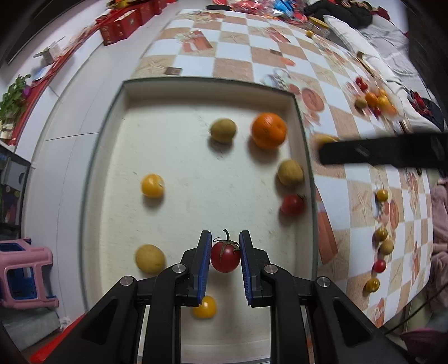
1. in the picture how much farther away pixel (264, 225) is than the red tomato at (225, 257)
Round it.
5 centimetres
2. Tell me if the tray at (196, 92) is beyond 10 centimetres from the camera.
yes
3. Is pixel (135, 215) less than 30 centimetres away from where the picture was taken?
yes
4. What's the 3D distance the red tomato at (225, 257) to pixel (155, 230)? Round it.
8 centimetres
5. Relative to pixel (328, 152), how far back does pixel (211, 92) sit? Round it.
8 centimetres
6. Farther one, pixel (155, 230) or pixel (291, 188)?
pixel (291, 188)
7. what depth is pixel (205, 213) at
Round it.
16 centimetres
